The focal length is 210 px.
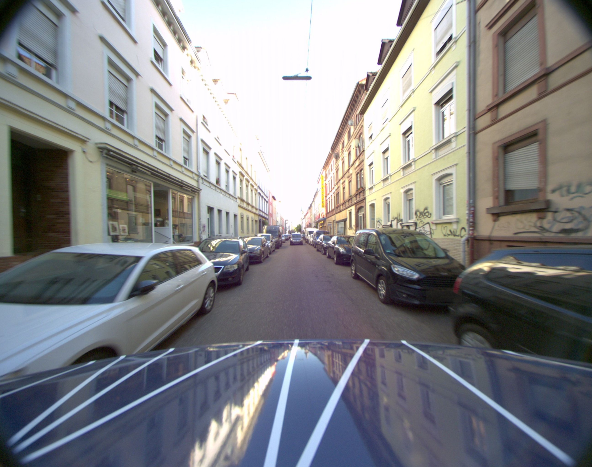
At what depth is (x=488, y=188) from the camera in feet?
21.5

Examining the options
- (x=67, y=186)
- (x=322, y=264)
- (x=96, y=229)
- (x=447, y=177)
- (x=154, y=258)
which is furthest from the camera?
(x=322, y=264)

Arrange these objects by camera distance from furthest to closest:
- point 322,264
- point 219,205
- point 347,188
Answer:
point 347,188
point 219,205
point 322,264

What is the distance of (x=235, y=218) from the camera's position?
2065 centimetres

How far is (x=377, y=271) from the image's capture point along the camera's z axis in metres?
4.82

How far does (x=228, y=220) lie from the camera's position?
59.2 ft

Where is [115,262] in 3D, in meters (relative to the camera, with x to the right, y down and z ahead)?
(-2.39, 0.35, 2.73)

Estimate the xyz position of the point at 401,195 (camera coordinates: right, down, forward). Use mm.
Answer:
(5993, -2303, 11937)

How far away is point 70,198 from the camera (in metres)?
5.39

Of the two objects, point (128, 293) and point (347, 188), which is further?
point (347, 188)

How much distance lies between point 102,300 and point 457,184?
33.2ft

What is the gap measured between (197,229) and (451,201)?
12.8 meters

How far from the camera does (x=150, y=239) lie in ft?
27.7

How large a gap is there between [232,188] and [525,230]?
1881cm

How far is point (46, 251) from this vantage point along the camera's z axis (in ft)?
17.7

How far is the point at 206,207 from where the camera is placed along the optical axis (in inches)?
523

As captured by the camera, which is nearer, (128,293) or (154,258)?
(128,293)

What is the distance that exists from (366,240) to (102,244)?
7.81m

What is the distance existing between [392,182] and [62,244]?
14.7 m

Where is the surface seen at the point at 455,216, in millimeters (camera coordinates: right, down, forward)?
(5997, -740, 7868)

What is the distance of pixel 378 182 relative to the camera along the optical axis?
1503cm

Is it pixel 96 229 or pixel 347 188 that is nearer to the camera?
pixel 96 229

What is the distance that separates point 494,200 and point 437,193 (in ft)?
8.88
